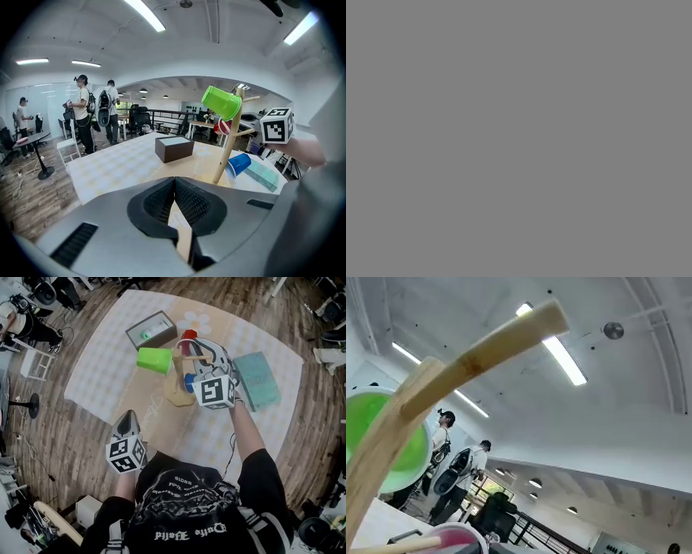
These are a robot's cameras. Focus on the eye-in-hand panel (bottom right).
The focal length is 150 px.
**I'd like the distance from the camera to the red cup located at (457, 534). A rough figure will do.**
0.1 m

**Not the pixel distance, the real one: how far is the red cup located at (457, 534) from the spot at (592, 403)? A rough figure will do.**
3.9 m

**Guess how far the spot at (592, 403) is from the lens. A rough figure will do.**
3.6 m

**Which one is closer to the lens, the spot at (460, 348) or the spot at (590, 469), in this image?**
The spot at (590, 469)

**So how far away from us is the spot at (388, 344) in this picture? A rough figure will do.**
4.6 m

**Estimate how far the spot at (563, 451) lies from the spot at (590, 469) in the physical scene. A rough figure will do.**
0.8 m

**For this image, determine the depth of the spot at (563, 451). A rough figure will do.**
3.5 m

